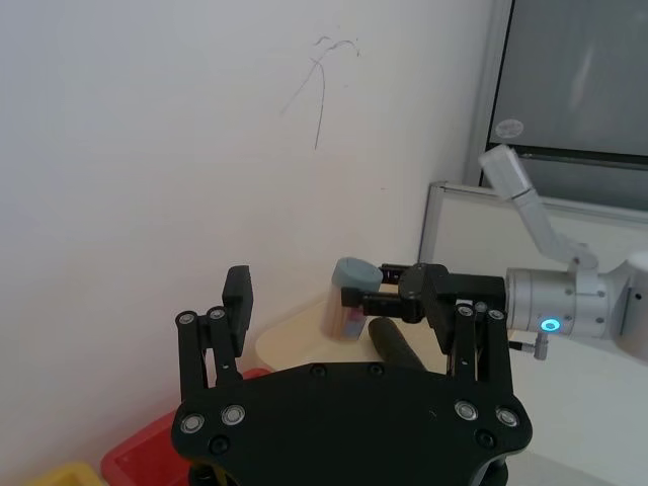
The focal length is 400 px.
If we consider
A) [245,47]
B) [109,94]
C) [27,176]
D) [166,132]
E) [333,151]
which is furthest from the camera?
[333,151]

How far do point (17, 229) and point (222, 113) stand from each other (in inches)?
8.07

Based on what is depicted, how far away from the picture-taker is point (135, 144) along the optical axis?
0.332m

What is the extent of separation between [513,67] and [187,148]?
0.959 meters

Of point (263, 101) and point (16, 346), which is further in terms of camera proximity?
point (263, 101)

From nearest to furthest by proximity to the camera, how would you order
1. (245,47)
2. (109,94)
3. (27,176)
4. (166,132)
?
(27,176) < (109,94) < (166,132) < (245,47)

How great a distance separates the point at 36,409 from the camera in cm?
31.1

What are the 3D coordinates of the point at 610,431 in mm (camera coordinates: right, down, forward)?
(391, 256, 537)

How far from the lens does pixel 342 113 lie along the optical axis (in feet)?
1.875

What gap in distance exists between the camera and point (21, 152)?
0.267m

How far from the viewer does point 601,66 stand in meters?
0.930

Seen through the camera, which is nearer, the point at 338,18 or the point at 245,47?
the point at 245,47

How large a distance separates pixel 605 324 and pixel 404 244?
0.571 metres

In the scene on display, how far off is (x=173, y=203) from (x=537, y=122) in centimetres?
98.4

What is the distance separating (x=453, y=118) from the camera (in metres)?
0.961

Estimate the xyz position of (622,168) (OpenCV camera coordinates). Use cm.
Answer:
(72.4, -18.3, 95.5)

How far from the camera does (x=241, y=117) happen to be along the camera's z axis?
0.421 m

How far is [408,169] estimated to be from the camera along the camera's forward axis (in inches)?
31.80

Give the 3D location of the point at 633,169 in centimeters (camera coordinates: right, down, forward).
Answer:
(74.4, -17.9, 94.6)

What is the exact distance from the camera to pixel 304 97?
49.4cm

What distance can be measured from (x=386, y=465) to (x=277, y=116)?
42.6 centimetres

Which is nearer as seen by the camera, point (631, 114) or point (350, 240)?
point (350, 240)

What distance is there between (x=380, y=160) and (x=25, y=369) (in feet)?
1.873
